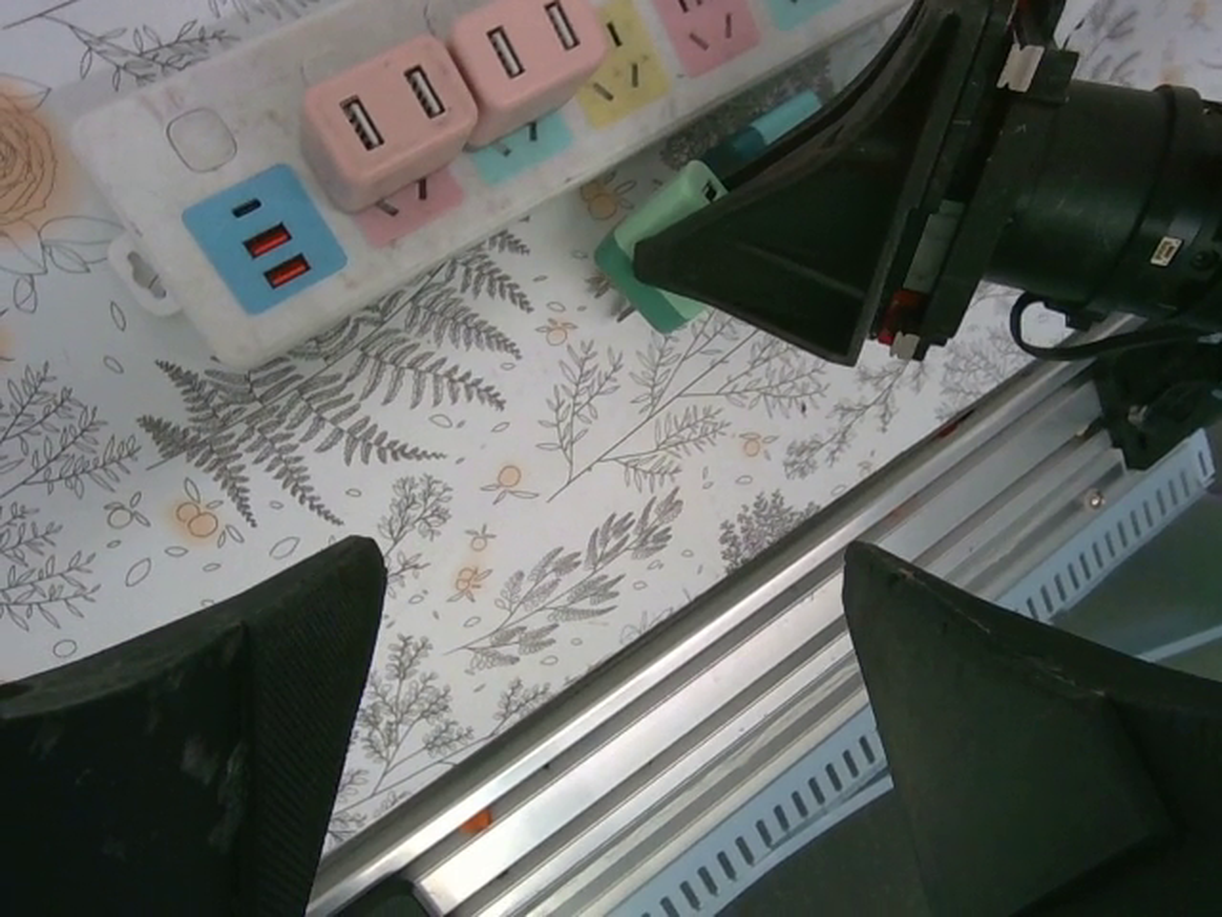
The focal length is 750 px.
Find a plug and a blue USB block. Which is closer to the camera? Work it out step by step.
Plug: pixel (388, 123), depth: about 18.5 cm
Blue USB block: pixel (260, 230), depth: about 21.9 cm
Compare the depths: 18.5 < 21.9
Closer to the camera: plug
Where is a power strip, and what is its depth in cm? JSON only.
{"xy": [205, 142], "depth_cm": 21.0}
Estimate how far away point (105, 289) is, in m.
0.232
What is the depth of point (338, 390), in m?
0.261
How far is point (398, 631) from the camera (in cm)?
27.8
